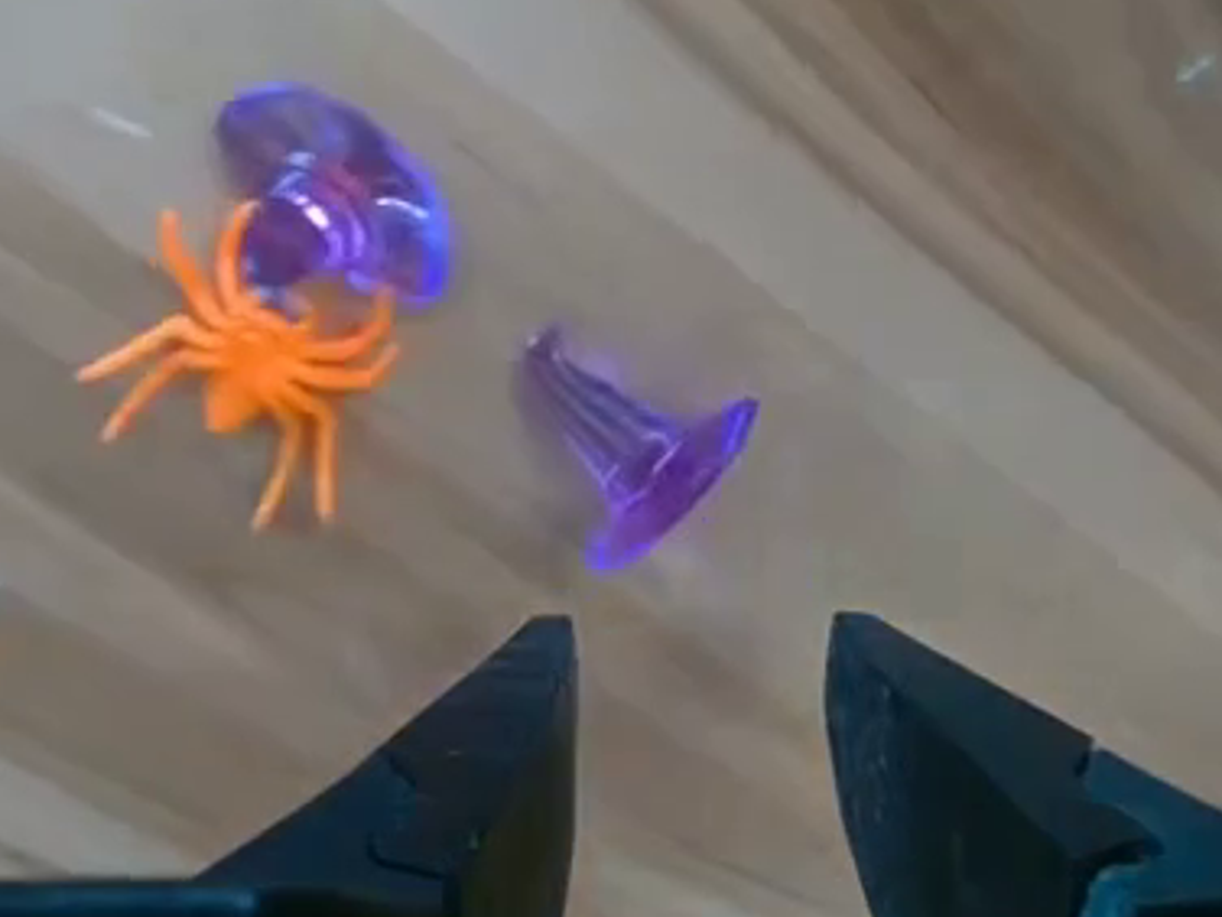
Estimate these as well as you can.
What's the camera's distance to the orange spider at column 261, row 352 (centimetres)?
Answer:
11.0 cm
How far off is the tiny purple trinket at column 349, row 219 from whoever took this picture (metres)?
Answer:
0.101 m
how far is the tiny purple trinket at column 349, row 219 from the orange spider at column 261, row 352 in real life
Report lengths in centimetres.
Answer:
1.8 cm
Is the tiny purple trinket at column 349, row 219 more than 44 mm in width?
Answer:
no
